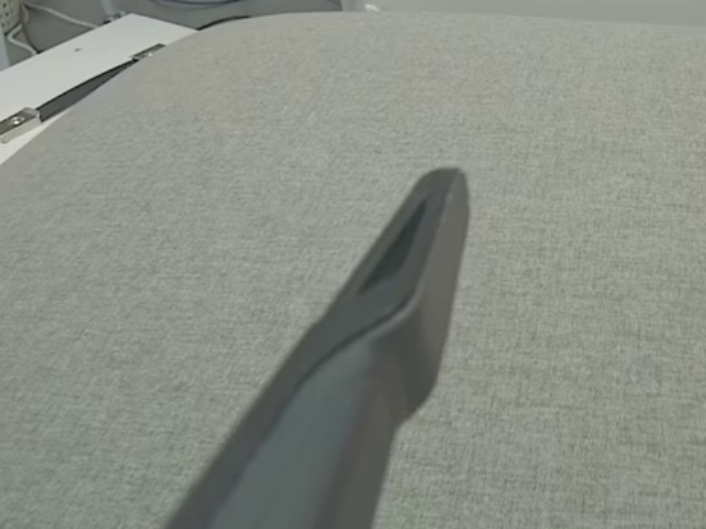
In the real scene, the spot at pixel <95, 275> and the spot at pixel <67, 262> are separated by 0.7 inches, point to point.
Between the spot at pixel <690, 368> and the spot at pixel <67, 262>, the object deeper in the scene is the spot at pixel <67, 262>.
The scene depth at the spot at pixel <225, 409> is 10.3 inches.
The Euclidean distance from the spot at pixel <368, 285> to the spot at pixel <658, 376> measures 6.8 inches.
